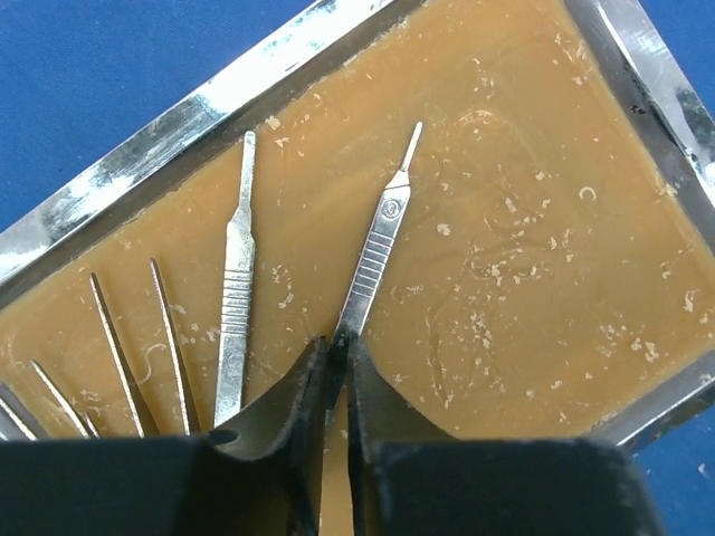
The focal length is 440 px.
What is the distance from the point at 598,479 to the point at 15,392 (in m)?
0.18

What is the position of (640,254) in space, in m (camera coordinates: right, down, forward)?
(0.098, -0.006, 0.153)

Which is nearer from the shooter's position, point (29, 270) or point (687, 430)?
point (29, 270)

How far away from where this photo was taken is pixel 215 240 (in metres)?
0.15

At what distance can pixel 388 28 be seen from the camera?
13.9 centimetres

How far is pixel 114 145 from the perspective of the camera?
142 millimetres

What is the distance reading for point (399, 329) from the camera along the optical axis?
0.15m

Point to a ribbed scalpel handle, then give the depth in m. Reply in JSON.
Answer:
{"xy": [375, 251], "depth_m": 0.149}

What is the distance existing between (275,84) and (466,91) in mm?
62

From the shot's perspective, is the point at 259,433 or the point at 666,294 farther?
the point at 666,294

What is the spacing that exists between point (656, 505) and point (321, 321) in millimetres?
148

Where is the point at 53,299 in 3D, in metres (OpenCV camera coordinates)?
(-0.105, 0.009, 0.144)

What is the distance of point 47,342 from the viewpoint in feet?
0.48

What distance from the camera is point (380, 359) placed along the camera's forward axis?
6.07 inches

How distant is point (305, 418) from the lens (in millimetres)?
83

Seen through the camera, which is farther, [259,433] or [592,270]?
[592,270]

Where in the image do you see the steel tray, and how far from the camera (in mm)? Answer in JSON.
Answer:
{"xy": [168, 134], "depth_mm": 132}

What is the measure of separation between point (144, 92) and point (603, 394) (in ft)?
0.63

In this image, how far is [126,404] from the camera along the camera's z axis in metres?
0.15
